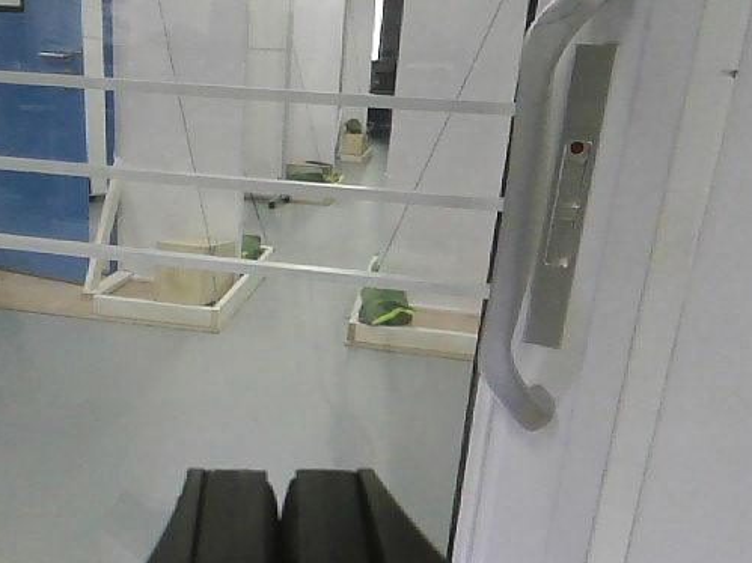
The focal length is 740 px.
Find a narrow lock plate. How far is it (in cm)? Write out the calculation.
Pixel: (561, 199)
Endpoints: (540, 346), (596, 44)
Size in the image = √((596 - 540)² + (346 - 44)²) = 307 px
Actual size ≈ 21.3 cm
Distance from the camera = focal length · actual size / size in the image = 740 · 21.3 / 307 = 51.3 cm
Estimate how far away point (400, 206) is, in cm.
57.4
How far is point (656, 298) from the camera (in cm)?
55.1
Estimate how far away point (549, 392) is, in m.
0.579
